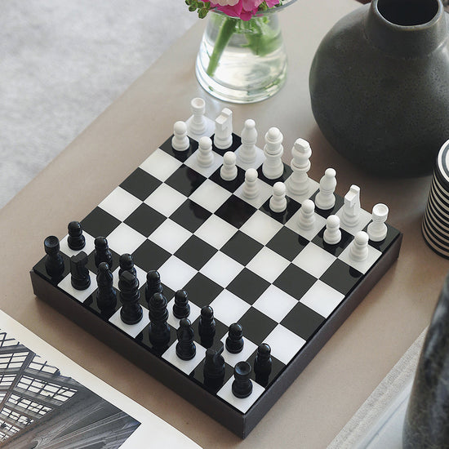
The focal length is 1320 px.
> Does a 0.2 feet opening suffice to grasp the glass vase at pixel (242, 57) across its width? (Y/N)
N
